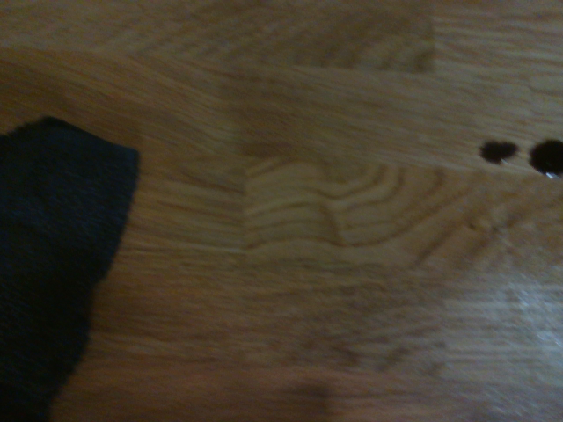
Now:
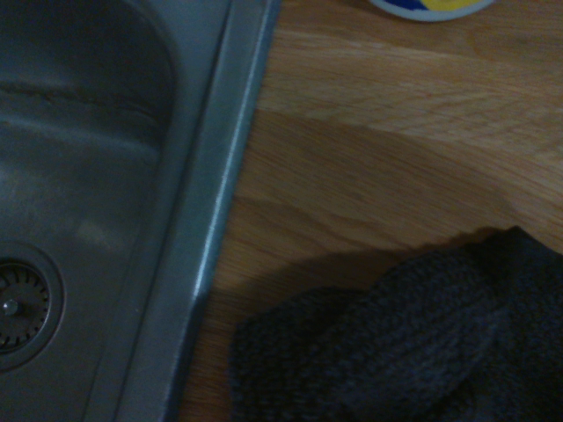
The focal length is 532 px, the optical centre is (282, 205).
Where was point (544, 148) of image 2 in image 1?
[98, 44]
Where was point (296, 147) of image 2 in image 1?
out of view
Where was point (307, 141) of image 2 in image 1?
out of view
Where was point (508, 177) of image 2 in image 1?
[65, 74]
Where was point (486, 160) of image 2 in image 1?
[46, 61]
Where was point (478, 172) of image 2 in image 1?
[38, 73]
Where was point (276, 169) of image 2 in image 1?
out of view
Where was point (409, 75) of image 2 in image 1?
out of view
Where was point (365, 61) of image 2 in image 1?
out of view
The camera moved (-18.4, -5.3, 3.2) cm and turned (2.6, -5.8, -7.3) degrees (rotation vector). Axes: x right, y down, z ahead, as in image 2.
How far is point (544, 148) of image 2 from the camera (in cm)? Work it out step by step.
In image 1: (98, 44)
Lens distortion: small
Without the rotation = (98, 44) rotated by (-2.6, 5.8, 7.3) degrees = (178, 56)
Disparity in x = 178 − 544 = -366 px
Pixels from centre = 178 − 282 = -104 px
Depth = (focal length × move right − pixels from centre × move ahead) / disparity = (532 × (-18.4) − (-104) × 3.2) / (-366) = (-9788.8 − (-332.8)) / (-366) = -9456 / (-366) = 25.8 cm
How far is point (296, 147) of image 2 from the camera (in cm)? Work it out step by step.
In image 1: out of view, so can't triangulate
Estimated depth ≈ 27.4 cm
